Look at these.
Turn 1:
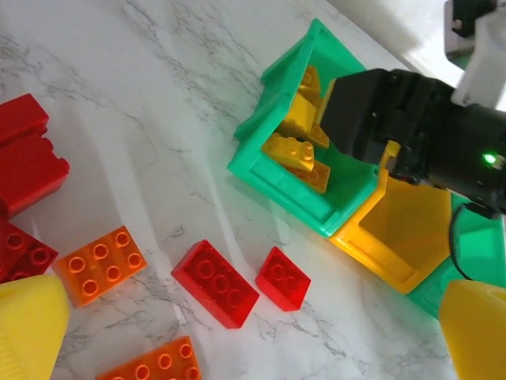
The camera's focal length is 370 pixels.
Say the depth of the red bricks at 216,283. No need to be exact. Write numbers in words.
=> Twenty-eight centimetres
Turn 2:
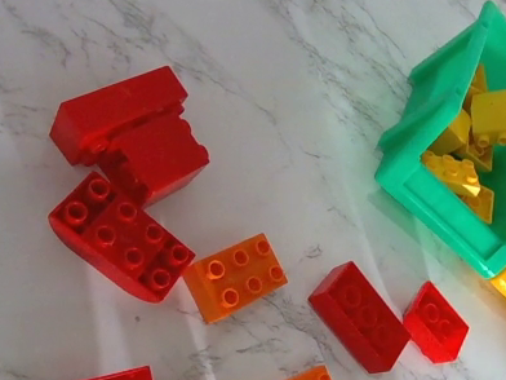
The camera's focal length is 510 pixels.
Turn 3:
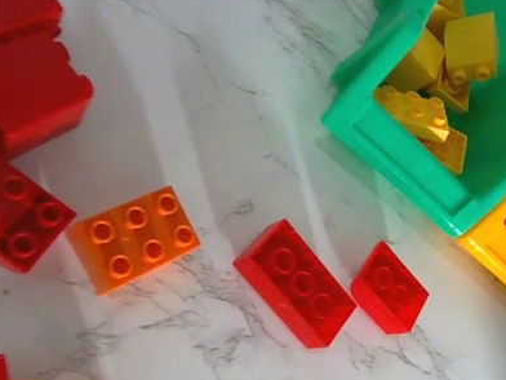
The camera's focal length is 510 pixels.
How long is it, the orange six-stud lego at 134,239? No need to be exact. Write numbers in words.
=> Five centimetres
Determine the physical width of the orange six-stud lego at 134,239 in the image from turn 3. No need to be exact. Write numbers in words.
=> Three centimetres
